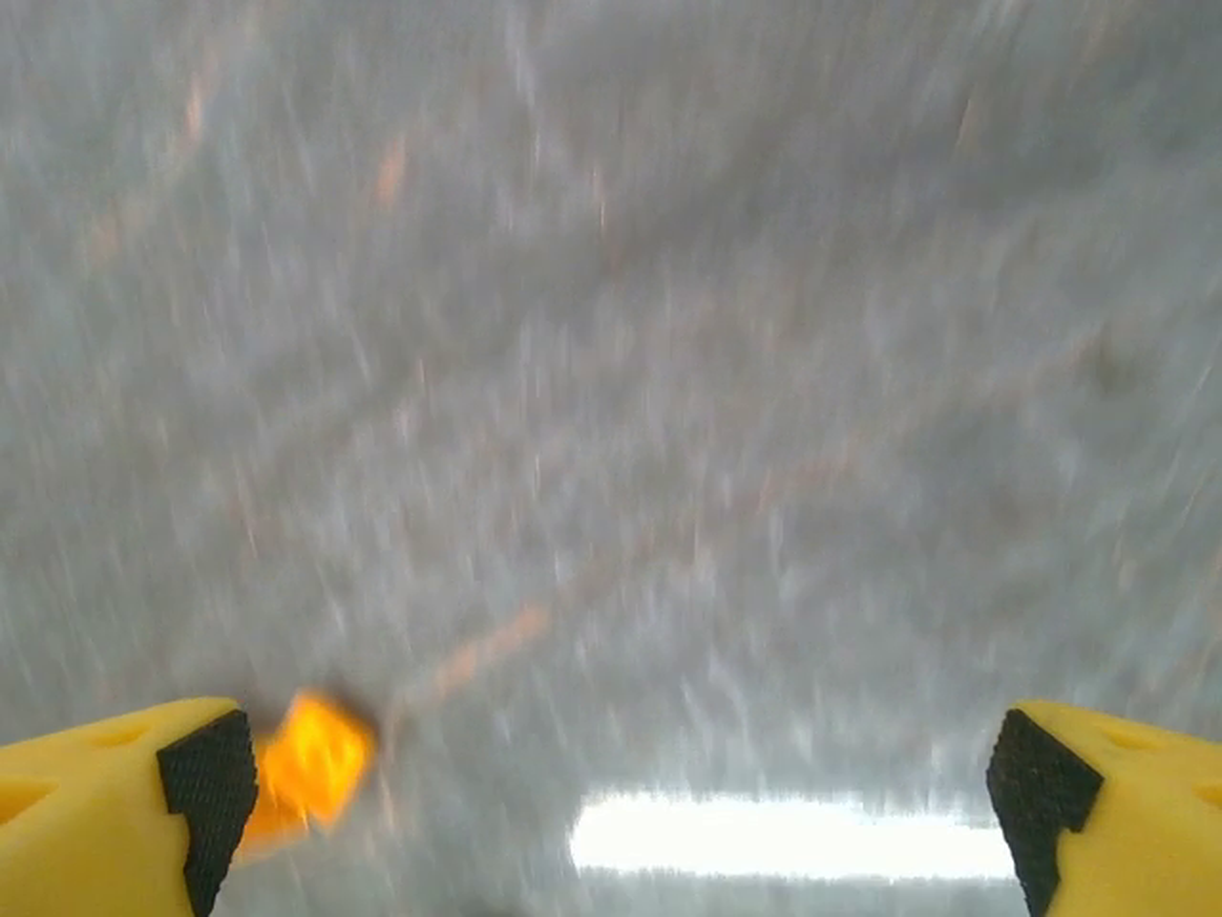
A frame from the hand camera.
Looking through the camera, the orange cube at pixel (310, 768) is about two hundred sixty-eight millimetres away.
